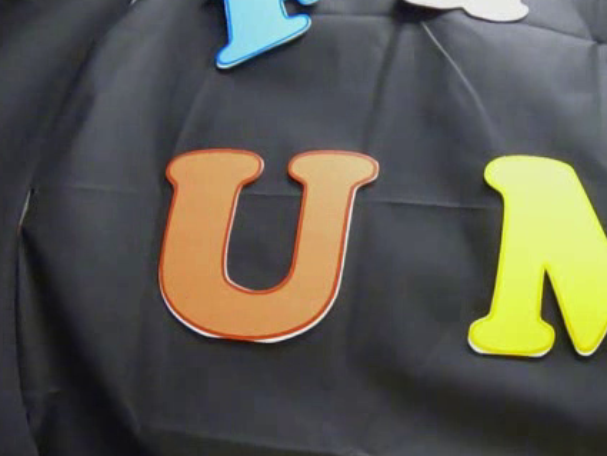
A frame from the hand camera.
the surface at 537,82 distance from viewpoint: 0.585 meters
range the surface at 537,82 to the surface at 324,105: 0.304 meters
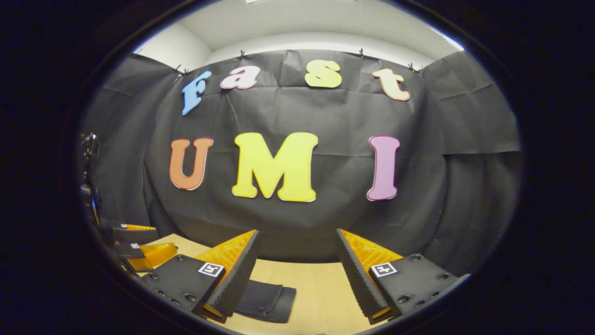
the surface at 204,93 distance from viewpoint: 0.671 meters
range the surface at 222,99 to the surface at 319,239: 0.990 meters
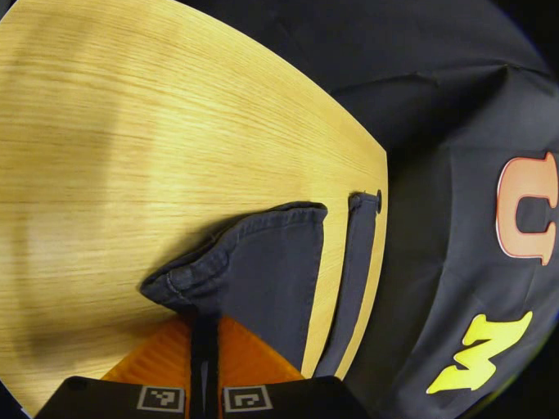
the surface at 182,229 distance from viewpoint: 0.119 meters
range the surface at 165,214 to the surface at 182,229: 0.013 meters
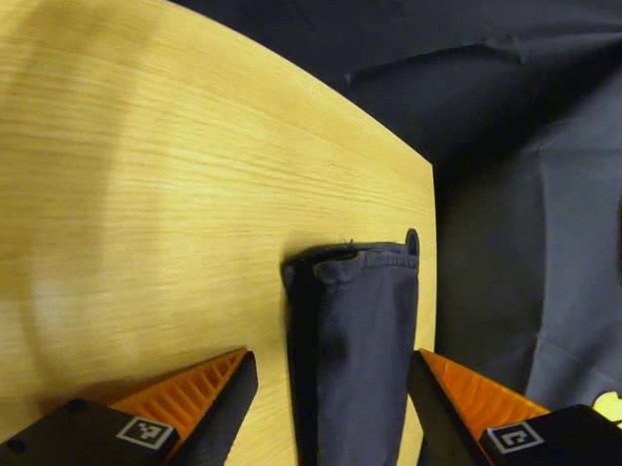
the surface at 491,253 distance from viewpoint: 0.435 meters
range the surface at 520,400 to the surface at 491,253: 0.418 meters
